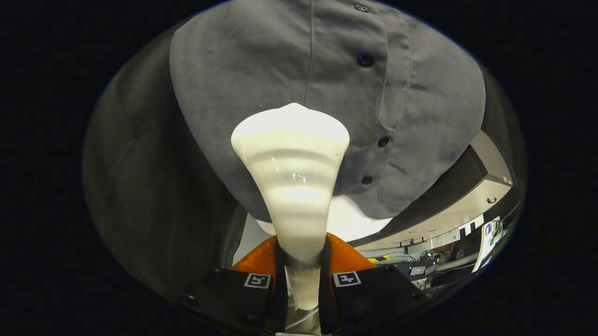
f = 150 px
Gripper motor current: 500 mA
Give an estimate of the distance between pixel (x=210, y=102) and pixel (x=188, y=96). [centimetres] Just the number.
3.0
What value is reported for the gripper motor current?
500 mA
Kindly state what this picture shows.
The picture shows a glossy white object between orange and black gripper fingers, in front of a grey garment with dark buttons.
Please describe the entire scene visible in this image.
A wide-angle view with dark, rounded edges shows a grey garment with dark buttons filling much of the upper part of the frame. In front of it is a glossy white object with a broad, rounded top that narrows towards orange and black gripper fingers bearing square black-and-white markers. Various items and cables are visible in the background at the lower right.
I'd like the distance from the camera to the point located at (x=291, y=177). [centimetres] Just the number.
11.2
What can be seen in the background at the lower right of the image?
A cluttered area with cables and assorted items is visible there.
